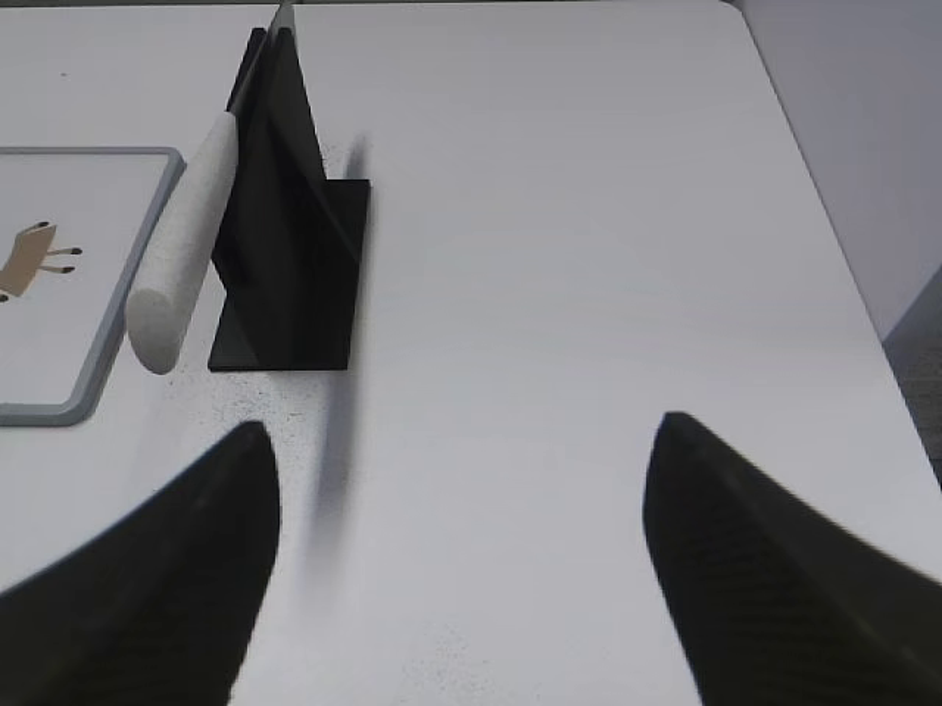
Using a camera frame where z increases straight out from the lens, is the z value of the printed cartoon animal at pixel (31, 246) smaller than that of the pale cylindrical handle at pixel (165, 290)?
no
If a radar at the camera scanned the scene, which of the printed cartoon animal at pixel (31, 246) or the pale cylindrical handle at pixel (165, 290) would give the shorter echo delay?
the pale cylindrical handle
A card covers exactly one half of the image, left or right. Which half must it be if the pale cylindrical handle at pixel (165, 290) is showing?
right
